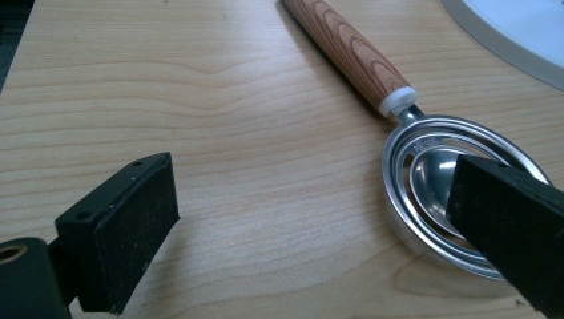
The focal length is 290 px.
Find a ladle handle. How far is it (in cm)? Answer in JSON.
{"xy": [363, 64], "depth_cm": 14.2}
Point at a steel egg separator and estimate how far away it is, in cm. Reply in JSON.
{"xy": [430, 138], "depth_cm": 13.0}
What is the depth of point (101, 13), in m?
0.166
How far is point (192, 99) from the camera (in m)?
0.140
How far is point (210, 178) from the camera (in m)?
0.119
